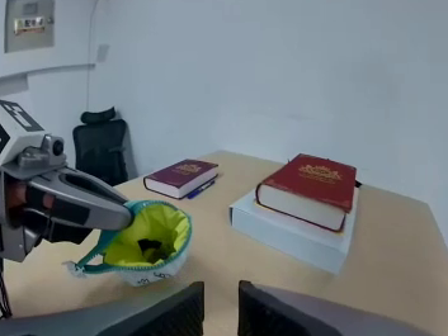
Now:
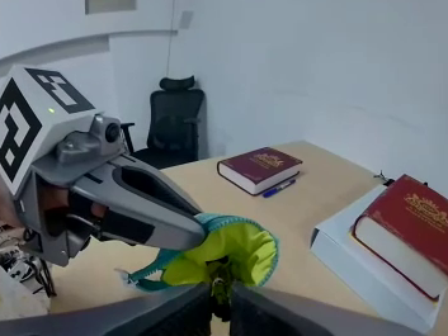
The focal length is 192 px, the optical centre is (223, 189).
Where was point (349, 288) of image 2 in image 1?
[271, 247]
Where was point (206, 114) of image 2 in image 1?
[130, 142]
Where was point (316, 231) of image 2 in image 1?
[231, 209]
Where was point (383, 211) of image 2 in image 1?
[278, 179]
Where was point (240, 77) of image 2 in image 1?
[157, 103]
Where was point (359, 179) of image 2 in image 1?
[271, 170]
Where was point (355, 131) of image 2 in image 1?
[261, 132]
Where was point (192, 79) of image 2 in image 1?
[112, 110]
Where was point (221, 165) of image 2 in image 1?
[147, 180]
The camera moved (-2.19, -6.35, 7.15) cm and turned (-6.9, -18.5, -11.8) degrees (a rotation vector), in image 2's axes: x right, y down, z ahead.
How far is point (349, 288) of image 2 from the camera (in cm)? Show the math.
In image 1: (271, 247)
Lens distortion: too large to triangulate
Depth ≈ 27.3 cm
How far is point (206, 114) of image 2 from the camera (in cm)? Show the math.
In image 1: (130, 142)
Lens distortion: too large to triangulate
Depth ≈ 168.1 cm
